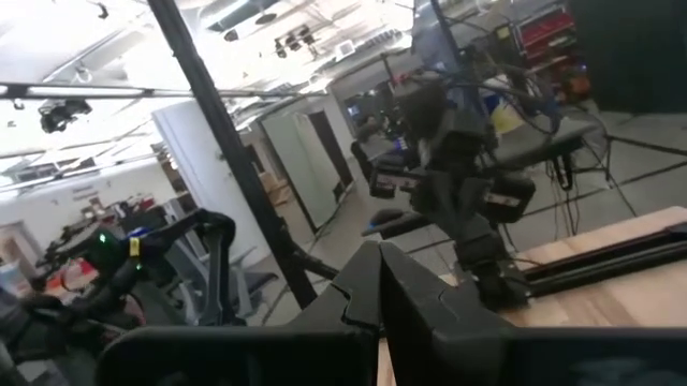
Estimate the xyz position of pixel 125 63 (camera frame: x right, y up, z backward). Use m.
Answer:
(-2.373, 1.424, -3.744)

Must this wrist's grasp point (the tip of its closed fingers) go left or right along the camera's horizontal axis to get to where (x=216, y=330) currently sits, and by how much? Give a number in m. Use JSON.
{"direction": "left", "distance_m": 0.023}

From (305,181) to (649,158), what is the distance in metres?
3.618

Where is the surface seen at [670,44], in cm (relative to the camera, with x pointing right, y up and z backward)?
(271.8, 125.9, -289.3)

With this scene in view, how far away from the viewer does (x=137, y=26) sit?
3431mm

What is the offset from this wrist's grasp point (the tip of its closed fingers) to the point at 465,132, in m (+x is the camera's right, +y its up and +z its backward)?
(0.122, 0.087, -0.273)

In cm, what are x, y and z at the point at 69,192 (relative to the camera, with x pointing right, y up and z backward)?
(-338.2, 3.5, -425.0)

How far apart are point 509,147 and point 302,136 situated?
3.893 meters

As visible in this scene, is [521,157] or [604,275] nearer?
[604,275]

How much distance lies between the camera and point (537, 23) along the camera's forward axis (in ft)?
13.252

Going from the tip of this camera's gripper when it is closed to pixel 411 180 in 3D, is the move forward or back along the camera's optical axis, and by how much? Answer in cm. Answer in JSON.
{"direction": "forward", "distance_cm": 29.9}

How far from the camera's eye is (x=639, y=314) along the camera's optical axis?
514 millimetres

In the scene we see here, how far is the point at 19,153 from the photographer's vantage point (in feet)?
13.181

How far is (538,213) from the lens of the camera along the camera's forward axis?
276.3cm

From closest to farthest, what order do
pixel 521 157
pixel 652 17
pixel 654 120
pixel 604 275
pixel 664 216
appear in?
1. pixel 604 275
2. pixel 664 216
3. pixel 521 157
4. pixel 652 17
5. pixel 654 120

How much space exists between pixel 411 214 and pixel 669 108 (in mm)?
3378

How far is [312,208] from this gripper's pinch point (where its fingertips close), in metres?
4.734

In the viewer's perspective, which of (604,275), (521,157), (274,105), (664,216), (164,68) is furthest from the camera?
(274,105)

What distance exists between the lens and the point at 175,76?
3.921 m

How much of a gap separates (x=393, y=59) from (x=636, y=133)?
2848mm

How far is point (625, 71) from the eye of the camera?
3.315 m

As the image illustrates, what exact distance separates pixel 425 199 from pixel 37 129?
17.143 ft

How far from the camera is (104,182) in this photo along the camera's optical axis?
14.660 ft

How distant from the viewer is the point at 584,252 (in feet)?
2.248

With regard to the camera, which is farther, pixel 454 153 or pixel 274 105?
pixel 274 105

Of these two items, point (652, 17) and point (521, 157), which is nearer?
point (521, 157)

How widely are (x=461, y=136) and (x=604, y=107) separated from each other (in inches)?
168.72
